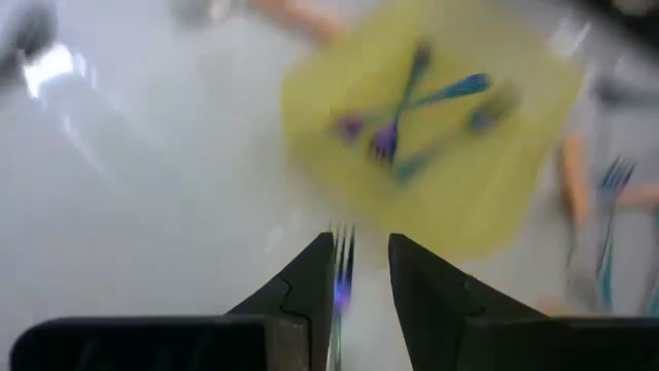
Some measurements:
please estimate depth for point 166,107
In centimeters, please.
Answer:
26.7 centimeters.
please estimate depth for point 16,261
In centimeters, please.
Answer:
19.7 centimeters.
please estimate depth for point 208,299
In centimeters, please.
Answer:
21.3 centimeters.
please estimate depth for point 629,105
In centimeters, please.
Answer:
43.8 centimeters.
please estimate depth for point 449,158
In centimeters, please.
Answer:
31.6 centimeters.
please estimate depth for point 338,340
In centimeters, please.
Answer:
22.1 centimeters.
